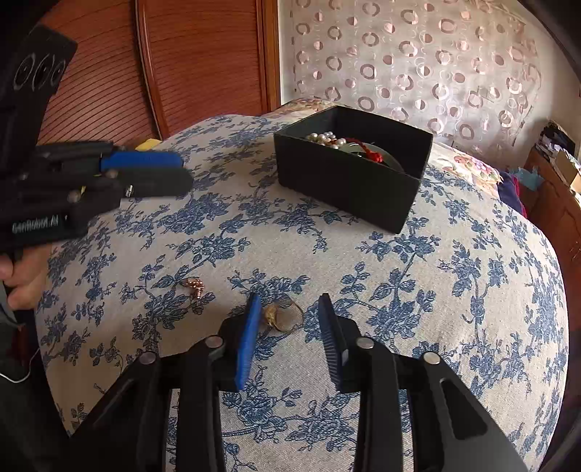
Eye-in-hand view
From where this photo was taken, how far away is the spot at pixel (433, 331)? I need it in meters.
0.119 meters.

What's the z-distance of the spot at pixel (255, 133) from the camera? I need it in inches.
The camera is 12.7 inches from the spot at pixel (255, 133).

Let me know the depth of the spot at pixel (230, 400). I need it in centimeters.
It's roughly 10.1 centimeters from the lens.

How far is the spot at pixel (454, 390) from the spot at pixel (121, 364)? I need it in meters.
Close to 0.189 meters.

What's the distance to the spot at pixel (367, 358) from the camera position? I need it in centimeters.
Roughly 7.3 centimeters.

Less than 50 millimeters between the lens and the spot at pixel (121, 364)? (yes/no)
No

